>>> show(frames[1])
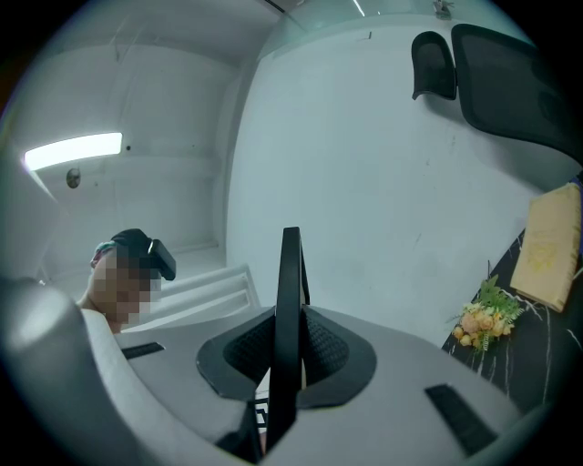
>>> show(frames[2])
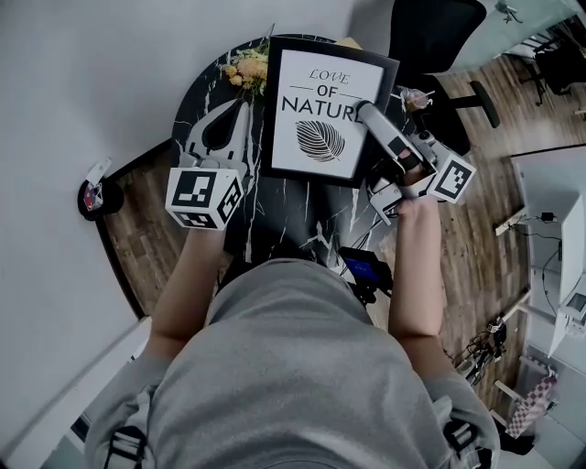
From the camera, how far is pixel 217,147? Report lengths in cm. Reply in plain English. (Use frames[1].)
The depth of pixel 217,147 is 164.7 cm.
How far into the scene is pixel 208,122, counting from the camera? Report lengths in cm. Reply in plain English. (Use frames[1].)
Pixel 208,122 sits 144.2 cm from the camera.
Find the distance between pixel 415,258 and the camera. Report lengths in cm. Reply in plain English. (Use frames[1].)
The distance between the lens and pixel 415,258 is 41.5 cm.
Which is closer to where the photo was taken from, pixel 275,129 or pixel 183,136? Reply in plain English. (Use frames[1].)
Looking at pixel 275,129 and pixel 183,136, what sits nearer the lens is pixel 275,129.
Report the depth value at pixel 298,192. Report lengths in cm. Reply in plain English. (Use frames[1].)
The range from the camera to pixel 298,192 is 74.8 cm.
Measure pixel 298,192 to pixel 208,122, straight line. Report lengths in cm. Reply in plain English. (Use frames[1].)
The Euclidean distance from pixel 298,192 to pixel 208,122 measures 194.3 cm.
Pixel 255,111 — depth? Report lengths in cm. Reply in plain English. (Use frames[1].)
The range from the camera to pixel 255,111 is 90.5 cm.
